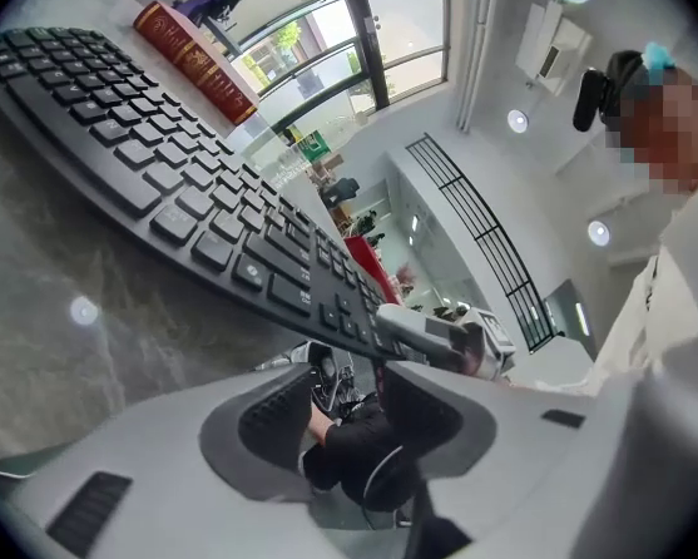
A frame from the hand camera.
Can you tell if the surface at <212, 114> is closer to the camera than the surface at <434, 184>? Yes.
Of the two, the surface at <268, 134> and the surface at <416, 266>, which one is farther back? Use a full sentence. In terms of distance to the camera, between the surface at <268, 134> and the surface at <416, 266> the larger belongs to the surface at <416, 266>.
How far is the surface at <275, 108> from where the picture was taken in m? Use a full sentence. As far as I can tell, the surface at <275, 108> is 2.34 m from the camera.
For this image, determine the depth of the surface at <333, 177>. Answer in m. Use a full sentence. The range from the camera to the surface at <333, 177> is 3.49 m.
